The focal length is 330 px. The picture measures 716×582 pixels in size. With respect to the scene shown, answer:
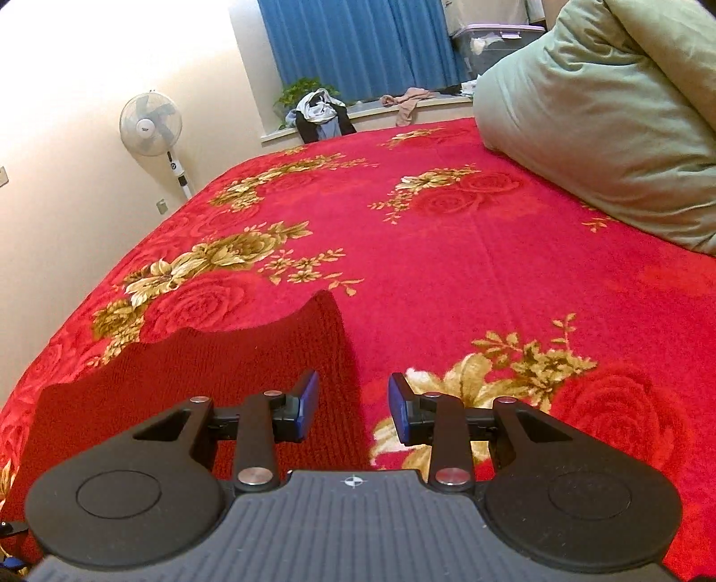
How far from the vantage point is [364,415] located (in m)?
0.28

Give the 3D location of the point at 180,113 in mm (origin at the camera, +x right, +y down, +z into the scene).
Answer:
(-1045, -1121, 1586)

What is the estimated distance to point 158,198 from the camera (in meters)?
1.94

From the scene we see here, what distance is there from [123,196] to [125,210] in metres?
0.09

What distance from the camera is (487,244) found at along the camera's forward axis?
471 millimetres

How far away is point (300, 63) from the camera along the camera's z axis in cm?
209.8

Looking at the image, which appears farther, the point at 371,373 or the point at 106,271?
the point at 106,271

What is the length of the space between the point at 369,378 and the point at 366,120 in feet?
6.23

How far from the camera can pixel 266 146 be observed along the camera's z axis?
1946 millimetres

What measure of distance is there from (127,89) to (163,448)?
8.321ft

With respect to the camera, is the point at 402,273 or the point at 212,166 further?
the point at 212,166

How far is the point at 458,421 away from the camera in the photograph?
79 mm

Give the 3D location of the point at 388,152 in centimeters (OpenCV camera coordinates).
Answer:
(10.9, -47.7, 101.4)

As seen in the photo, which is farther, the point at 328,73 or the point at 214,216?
the point at 328,73

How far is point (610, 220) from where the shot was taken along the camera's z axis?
46.2 cm

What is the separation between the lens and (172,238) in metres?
0.85

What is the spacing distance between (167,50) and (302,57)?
1.04 m

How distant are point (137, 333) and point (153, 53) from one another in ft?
7.21

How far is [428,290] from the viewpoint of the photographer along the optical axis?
1.349 ft

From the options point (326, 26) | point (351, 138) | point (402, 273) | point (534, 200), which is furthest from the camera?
point (326, 26)

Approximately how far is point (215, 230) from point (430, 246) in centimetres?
56.1

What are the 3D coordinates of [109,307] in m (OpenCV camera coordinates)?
(-0.548, 0.016, 0.608)

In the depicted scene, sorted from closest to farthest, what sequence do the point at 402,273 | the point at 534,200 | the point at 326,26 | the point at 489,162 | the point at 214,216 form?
the point at 402,273 < the point at 534,200 < the point at 489,162 < the point at 214,216 < the point at 326,26
